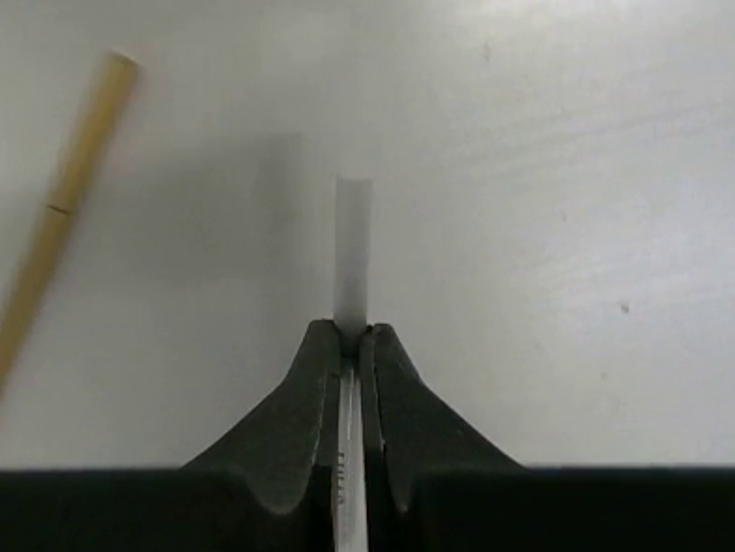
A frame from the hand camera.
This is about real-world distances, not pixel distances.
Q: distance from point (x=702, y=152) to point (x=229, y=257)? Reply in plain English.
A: Roughly 11.9 centimetres.
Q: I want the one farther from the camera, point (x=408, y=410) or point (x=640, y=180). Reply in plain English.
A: Looks like point (x=640, y=180).
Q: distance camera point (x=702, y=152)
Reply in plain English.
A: It's about 17.6 centimetres away.
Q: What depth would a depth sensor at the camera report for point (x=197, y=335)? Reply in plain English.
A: Approximately 19.4 centimetres.
